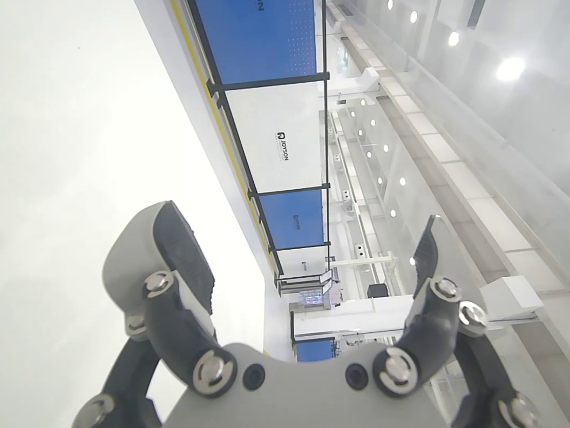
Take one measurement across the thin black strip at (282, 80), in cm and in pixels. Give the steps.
Real span: about 111.8 cm
Edge pixels: (214, 89), (329, 75)
Span in pixels = sqrt((329 - 214)^2 + (89 - 75)^2) = 116 px
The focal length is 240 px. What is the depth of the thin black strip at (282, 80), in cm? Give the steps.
Depth = focal length * real span / span in pixels = 240 * 111.8 / 116 = 231.3 cm
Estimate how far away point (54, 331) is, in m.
0.190
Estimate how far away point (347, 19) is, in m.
7.830
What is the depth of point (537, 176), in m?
3.665
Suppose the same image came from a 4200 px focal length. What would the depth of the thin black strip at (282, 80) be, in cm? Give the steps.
Depth = focal length * real span / span in pixels = 4200 * 111.8 / 116 = 4047.9 cm
